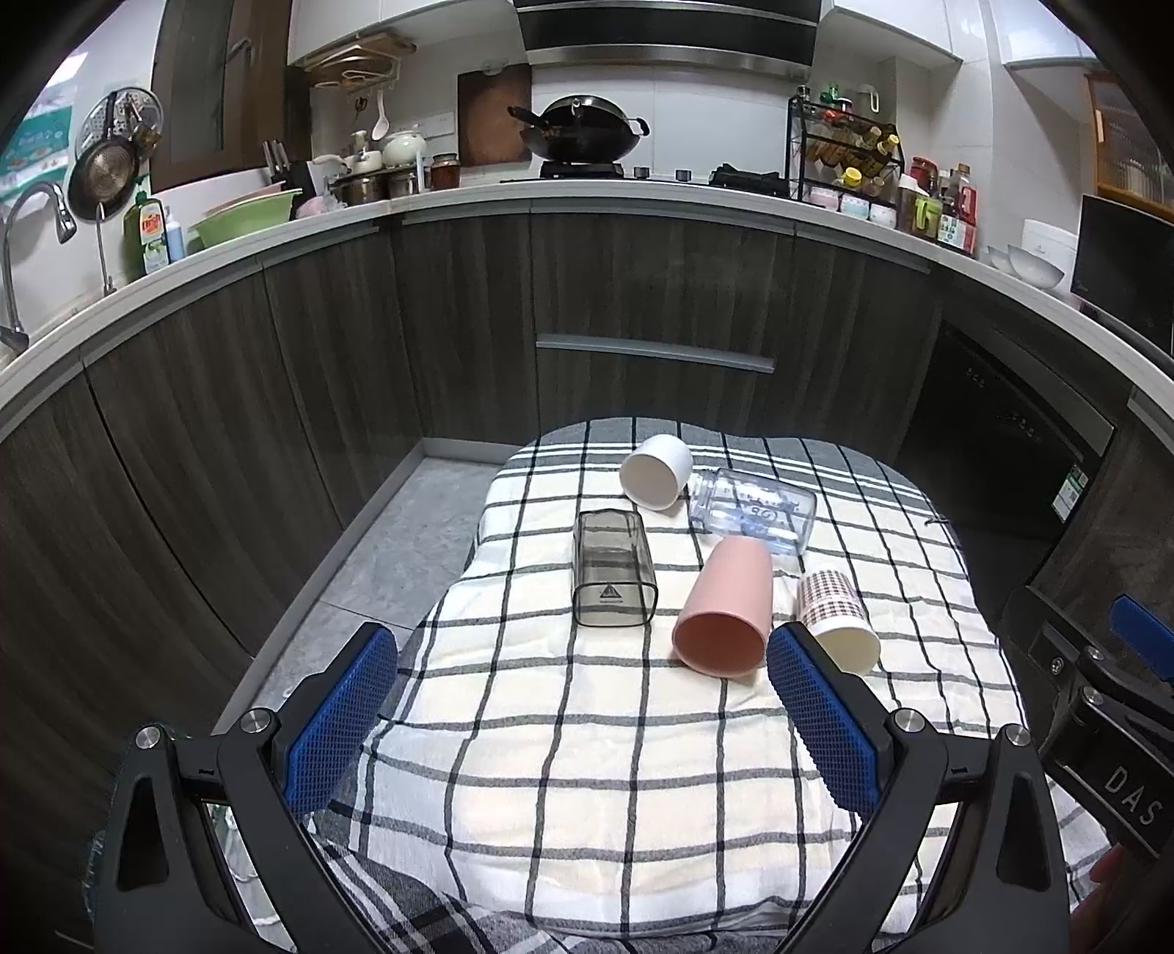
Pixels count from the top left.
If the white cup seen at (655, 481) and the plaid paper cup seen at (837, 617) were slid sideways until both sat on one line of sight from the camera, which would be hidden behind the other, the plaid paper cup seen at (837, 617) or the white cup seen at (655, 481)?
the white cup
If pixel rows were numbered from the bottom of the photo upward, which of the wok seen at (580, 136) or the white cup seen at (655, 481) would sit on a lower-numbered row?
the white cup
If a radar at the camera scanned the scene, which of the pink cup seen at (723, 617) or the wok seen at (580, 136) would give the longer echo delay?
the wok
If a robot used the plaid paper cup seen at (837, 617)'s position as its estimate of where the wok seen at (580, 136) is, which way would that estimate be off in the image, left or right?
right
